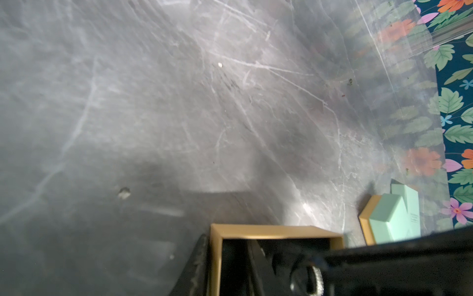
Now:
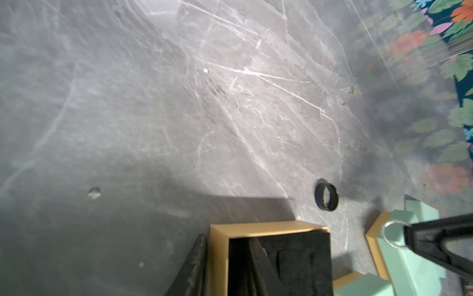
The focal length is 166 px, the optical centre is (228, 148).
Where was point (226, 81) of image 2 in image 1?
[239, 76]
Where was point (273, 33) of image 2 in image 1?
[282, 25]
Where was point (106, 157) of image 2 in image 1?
[132, 157]
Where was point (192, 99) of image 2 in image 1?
[209, 95]
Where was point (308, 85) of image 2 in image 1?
[312, 78]
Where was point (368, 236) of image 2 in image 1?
[361, 218]
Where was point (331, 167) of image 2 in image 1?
[332, 157]
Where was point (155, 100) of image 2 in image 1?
[175, 97]
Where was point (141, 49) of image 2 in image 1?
[158, 43]
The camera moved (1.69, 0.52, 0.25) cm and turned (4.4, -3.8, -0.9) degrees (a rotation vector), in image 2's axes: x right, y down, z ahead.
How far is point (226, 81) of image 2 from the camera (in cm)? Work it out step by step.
In image 1: (239, 76)
Lens distortion: small
Without the rotation = (239, 76) rotated by (-4.4, 3.8, 0.9) degrees = (251, 91)
Parallax in x = 251 - 226 = 25 px
Pixels from centre = 251 - 228 = 23 px
Depth = (focal length · move right - pixels from centre · move ahead) / parallax = (166 · 1.69 - 23 · 0.25) / 25 = (280.54 - 5.75) / 25 = 274.79 / 25 = 11.0 cm
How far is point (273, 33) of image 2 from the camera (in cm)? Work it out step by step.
In image 1: (282, 25)
Lens distortion: small, but non-square pixels can throw off triangulation
Depth ≈ 13.6 cm
